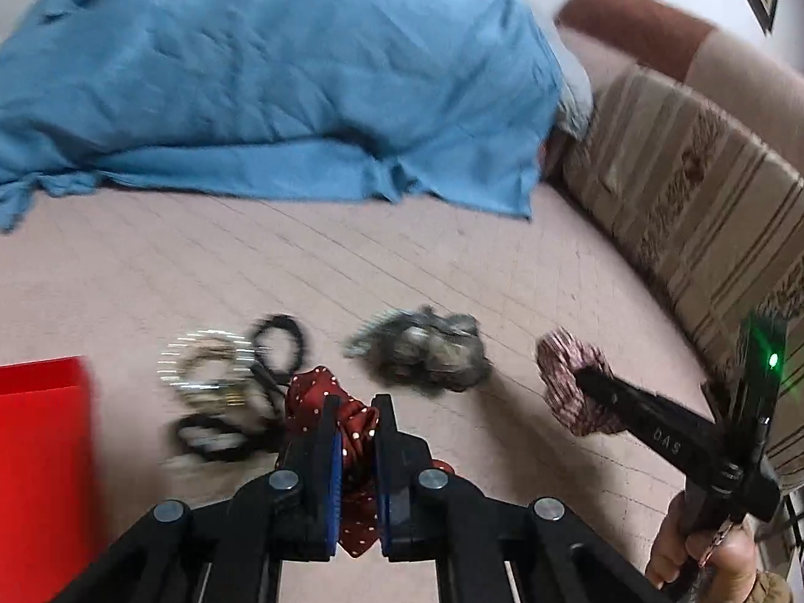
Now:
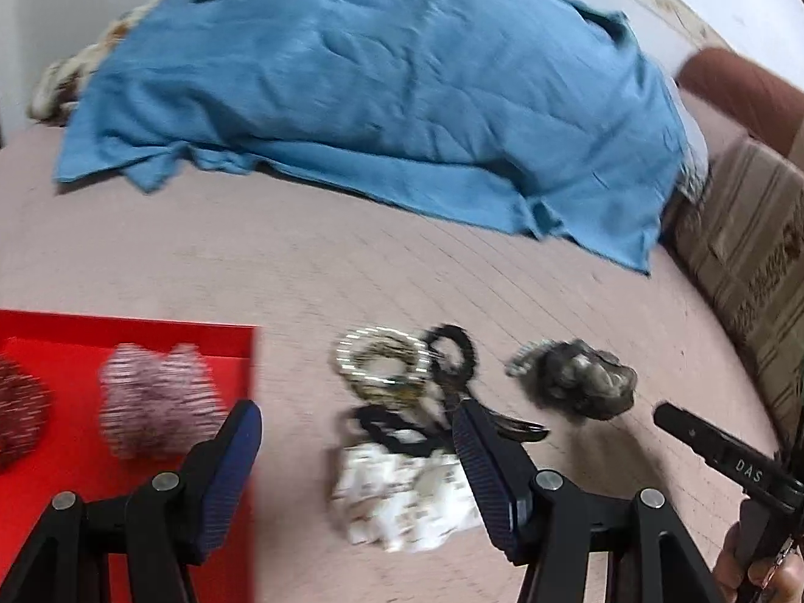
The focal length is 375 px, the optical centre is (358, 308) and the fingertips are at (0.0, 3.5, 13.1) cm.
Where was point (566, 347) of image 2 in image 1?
[401, 321]
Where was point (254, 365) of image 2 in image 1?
[83, 394]
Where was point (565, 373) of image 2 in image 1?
[400, 349]
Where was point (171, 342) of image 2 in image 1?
[11, 385]
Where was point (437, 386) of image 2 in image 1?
[259, 382]
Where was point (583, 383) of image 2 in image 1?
[424, 358]
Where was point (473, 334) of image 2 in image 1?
[307, 319]
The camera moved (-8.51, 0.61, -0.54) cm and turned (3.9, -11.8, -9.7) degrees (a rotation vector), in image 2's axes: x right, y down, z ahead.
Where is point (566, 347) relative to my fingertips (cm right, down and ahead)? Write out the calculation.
Same point in image 1: (401, 321)
Lens distortion: too large to triangulate
Depth: about 26.7 cm
Right of the camera: about 16.7 cm
Down from the camera: about 3.1 cm
From the fingertips = (right, down, depth) - fingertips = (16.7, 3.1, 26.7) - (0.0, 3.5, 13.1) = (16.7, -0.4, 13.6) cm
Would closing now pinch that exact spot? no
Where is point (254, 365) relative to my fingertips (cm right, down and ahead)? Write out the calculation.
Same point in image 1: (83, 394)
Lens distortion: too large to triangulate
Depth: about 23.4 cm
Right of the camera: about -6.8 cm
Down from the camera: about 3.7 cm
From the fingertips = (right, down, depth) - fingertips = (-6.8, 3.7, 23.4) - (0.0, 3.5, 13.1) = (-6.8, 0.2, 10.3) cm
Would closing now pinch that exact spot? no
